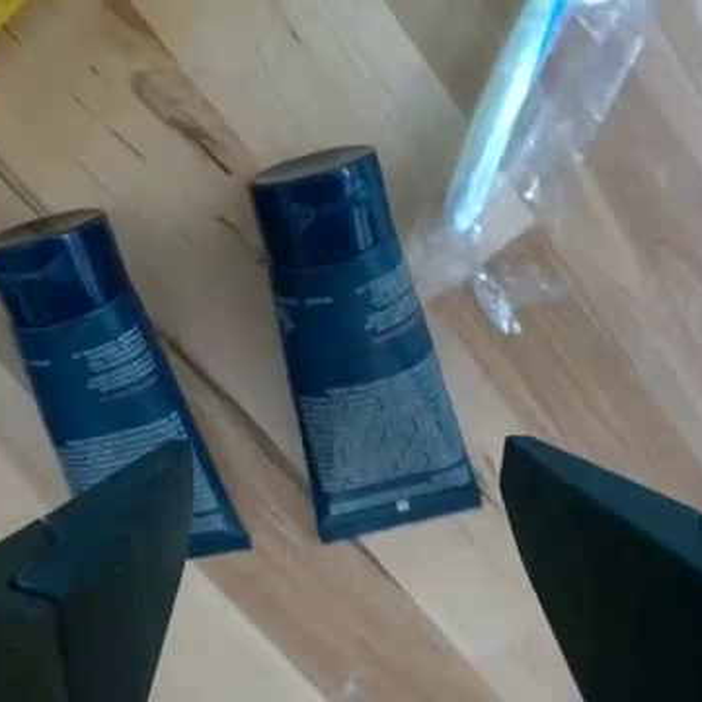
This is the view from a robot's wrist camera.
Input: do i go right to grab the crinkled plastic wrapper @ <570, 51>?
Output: Yep
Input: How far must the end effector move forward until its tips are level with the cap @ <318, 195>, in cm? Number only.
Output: 3.7
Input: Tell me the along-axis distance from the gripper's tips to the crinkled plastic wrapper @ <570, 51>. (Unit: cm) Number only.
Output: 6.1
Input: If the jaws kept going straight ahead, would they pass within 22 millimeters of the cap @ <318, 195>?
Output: Nope
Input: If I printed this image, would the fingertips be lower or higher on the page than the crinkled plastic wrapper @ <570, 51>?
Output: Lower
